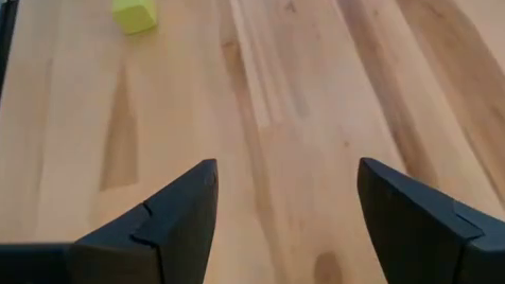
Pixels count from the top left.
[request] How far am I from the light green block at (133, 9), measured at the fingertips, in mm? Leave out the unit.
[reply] 241
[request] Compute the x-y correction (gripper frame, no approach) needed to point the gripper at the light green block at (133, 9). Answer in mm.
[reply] left 118, up 37
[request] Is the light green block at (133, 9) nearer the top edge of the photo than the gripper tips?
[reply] yes
